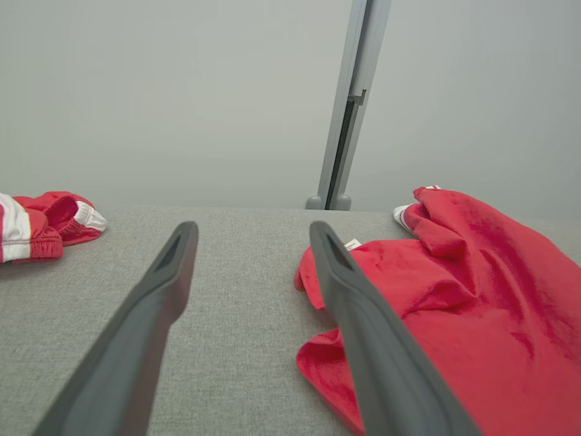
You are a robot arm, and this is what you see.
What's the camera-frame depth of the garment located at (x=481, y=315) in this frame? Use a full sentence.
The distance from the camera to the garment located at (x=481, y=315) is 234 millimeters.
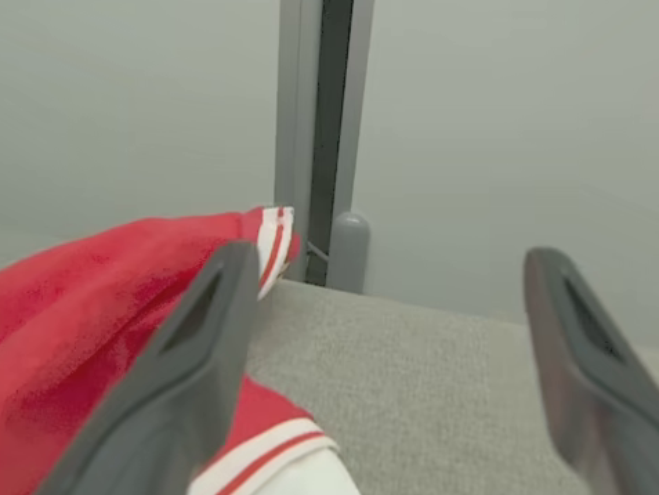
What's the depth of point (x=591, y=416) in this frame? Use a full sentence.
The distance from the camera to point (x=591, y=416) is 79 millimeters.
